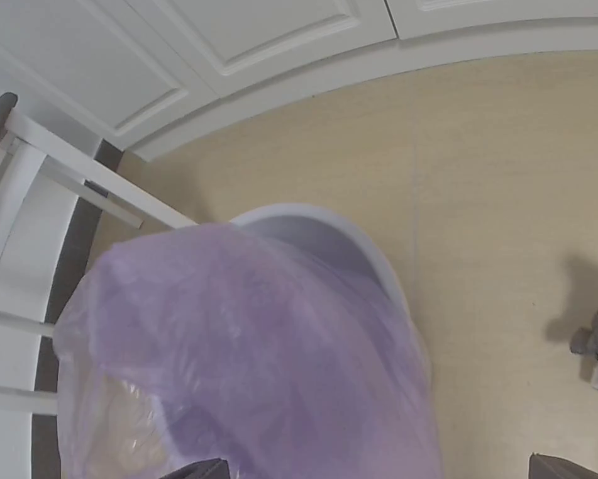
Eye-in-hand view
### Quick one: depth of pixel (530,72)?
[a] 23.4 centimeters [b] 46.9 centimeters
b

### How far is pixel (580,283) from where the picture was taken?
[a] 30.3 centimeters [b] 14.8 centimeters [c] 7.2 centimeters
a

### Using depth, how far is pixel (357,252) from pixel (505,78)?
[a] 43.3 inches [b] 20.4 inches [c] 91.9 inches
b

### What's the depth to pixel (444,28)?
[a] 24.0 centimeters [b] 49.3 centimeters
b

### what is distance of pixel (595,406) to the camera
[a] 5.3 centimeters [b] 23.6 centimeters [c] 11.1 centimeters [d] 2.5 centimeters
b

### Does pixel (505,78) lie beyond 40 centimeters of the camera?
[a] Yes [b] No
a

